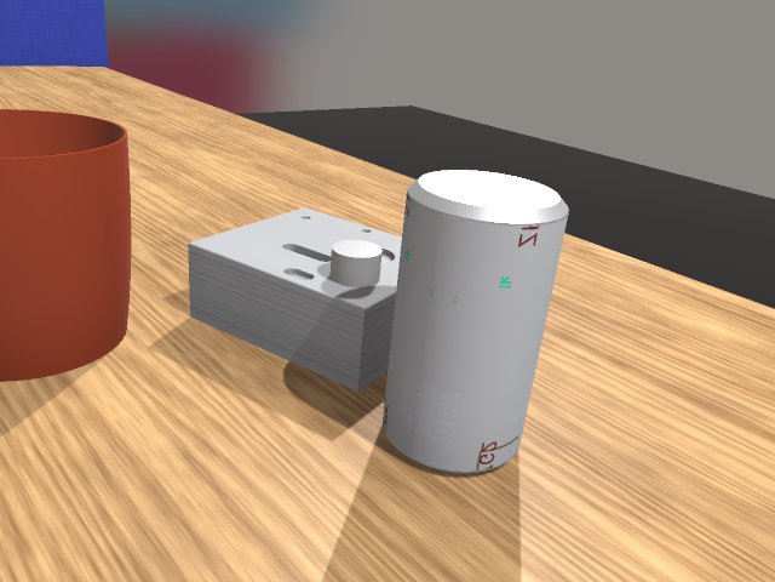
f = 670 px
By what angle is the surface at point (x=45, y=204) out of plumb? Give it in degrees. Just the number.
1
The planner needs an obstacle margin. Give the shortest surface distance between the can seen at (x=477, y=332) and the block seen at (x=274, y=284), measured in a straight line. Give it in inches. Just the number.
0.9
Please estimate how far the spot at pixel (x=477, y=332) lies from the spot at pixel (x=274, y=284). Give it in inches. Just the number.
5.4
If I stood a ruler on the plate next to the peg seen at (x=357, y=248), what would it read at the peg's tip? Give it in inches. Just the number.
0.7
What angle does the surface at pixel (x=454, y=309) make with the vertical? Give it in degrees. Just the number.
0
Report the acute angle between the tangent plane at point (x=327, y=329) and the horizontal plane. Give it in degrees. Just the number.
90
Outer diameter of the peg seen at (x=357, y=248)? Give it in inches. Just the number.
1.1
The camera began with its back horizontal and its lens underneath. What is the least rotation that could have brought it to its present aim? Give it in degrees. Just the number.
66
